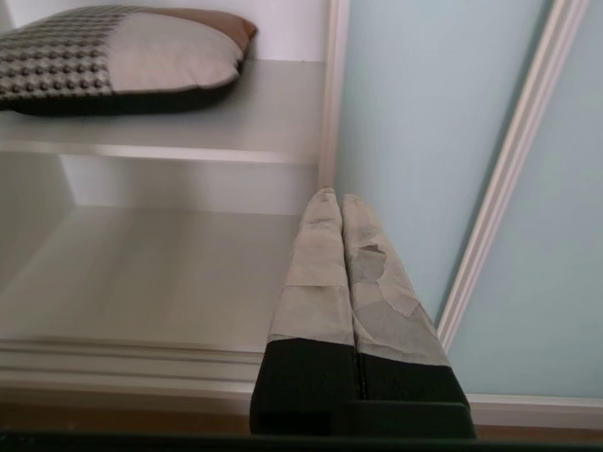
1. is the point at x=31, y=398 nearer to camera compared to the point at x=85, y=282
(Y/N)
Y
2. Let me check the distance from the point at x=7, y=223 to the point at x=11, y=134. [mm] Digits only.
417
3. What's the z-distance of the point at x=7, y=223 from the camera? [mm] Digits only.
894
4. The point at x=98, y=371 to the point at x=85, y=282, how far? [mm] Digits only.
247
